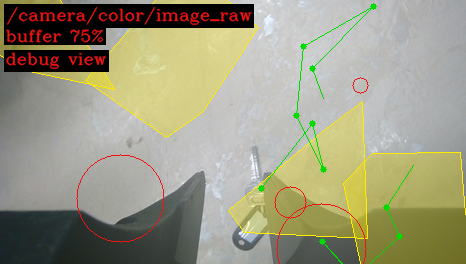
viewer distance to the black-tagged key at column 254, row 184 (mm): 207
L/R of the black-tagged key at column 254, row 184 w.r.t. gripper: right
